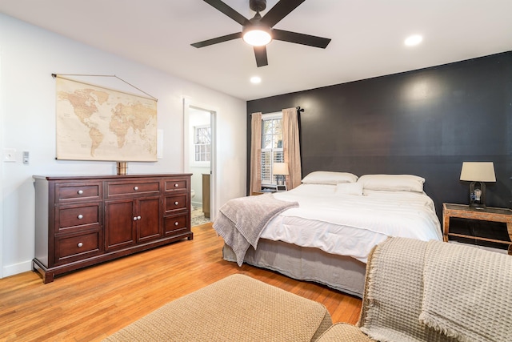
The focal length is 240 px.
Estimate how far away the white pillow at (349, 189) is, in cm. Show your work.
Opposite edges: (335, 189), (363, 189)
Actual span ~ 38.1 cm
Span in pixels = 363 - 335 = 28 px
Distance = focal length * actual span / span in pixels = 240 * 38.1 / 28 = 326.6 cm
